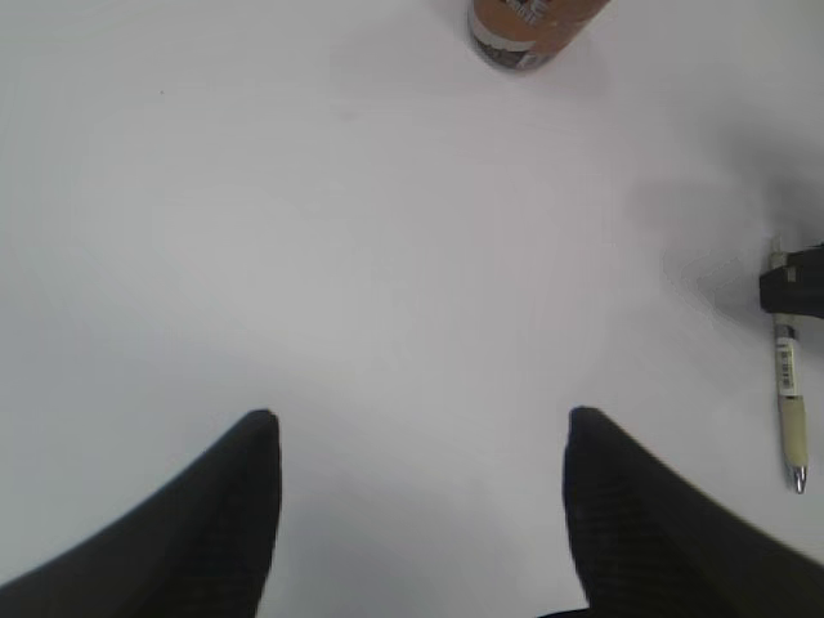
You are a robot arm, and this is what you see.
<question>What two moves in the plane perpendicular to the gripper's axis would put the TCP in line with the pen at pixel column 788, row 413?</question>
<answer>20 centimetres right, then 12 centimetres down.</answer>
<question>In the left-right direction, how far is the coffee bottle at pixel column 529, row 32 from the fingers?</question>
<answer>5 centimetres right.</answer>
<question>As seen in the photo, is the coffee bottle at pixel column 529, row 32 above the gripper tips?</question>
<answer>Yes.</answer>
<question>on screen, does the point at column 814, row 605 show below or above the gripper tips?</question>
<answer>Below.</answer>
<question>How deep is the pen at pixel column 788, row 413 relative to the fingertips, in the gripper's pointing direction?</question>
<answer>Roughly 21 centimetres.</answer>
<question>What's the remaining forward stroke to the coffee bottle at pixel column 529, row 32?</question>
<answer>Roughly 23 centimetres.</answer>
